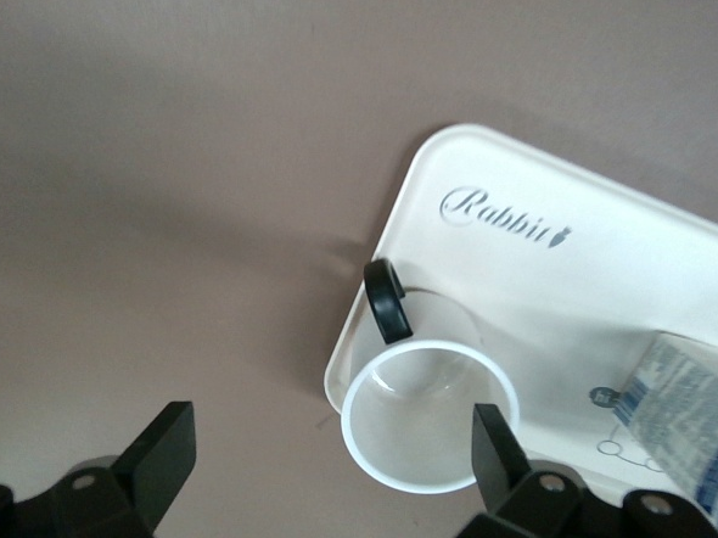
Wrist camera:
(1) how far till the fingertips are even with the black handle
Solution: 9.1 centimeters.
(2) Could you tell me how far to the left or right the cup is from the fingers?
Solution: Right by 4.9 centimeters.
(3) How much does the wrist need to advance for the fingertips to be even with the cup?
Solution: 17.1 centimeters.
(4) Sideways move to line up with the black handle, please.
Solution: Right by 2.2 centimeters.
